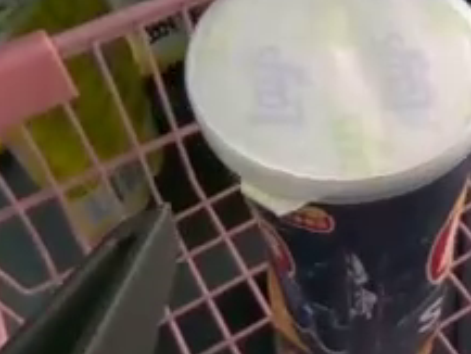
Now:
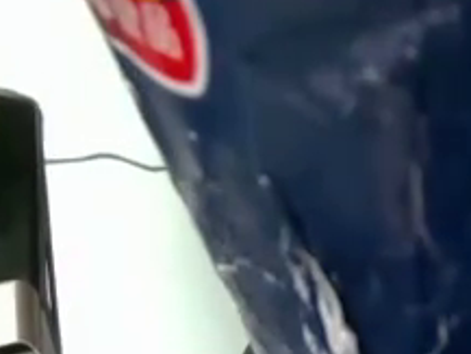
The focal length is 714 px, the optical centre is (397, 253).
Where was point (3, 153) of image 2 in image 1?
out of view
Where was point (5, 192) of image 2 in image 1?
out of view
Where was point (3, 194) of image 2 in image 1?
out of view
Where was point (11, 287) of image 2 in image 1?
out of view
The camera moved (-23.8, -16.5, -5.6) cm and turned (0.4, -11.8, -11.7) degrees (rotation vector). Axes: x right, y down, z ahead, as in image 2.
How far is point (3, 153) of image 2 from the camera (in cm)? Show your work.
Same point in image 1: out of view, so can't triangulate
Depth ≈ 51.3 cm
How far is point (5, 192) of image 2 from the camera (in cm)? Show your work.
Same point in image 1: out of view, so can't triangulate
Depth ≈ 49.2 cm
